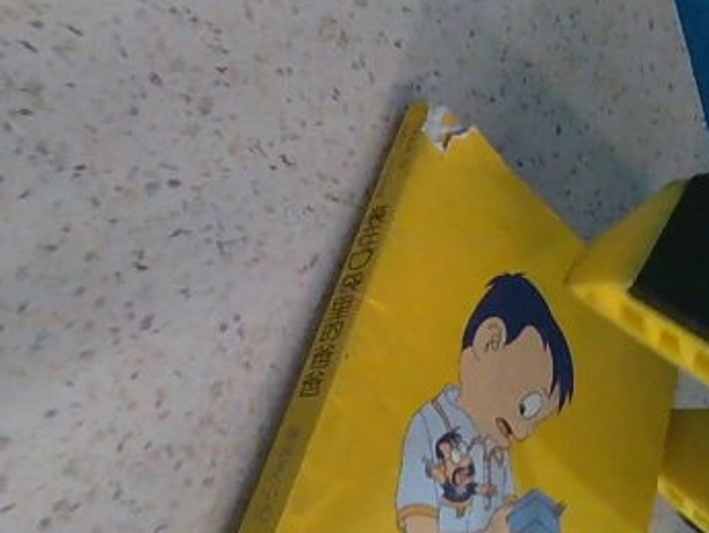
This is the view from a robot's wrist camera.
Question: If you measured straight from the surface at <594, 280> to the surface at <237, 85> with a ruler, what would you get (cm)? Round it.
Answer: I'd say 10 cm.

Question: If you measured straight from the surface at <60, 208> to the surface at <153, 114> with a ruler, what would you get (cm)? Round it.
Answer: I'd say 3 cm.

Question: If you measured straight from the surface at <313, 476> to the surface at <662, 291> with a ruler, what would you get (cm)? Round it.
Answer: I'd say 9 cm.

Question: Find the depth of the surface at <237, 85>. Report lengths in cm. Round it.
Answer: Its depth is about 21 cm.

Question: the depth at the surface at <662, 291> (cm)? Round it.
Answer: The depth is 20 cm.

